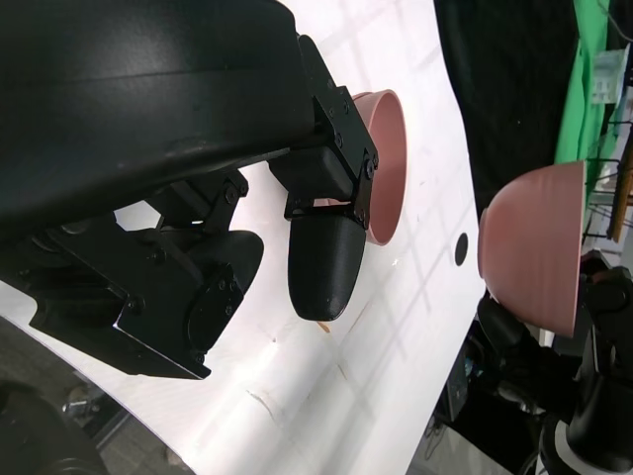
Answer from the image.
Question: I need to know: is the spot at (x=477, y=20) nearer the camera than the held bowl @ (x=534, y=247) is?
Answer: nope

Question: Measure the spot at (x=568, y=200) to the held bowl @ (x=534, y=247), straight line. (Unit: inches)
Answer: 1.2 inches

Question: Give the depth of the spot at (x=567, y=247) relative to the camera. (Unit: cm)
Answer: 21.1 centimetres

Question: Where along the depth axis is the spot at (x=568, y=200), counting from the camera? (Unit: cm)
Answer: 21.6 centimetres

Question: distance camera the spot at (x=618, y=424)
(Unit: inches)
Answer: 8.8 inches

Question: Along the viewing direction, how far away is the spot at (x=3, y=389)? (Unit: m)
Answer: 0.495 metres

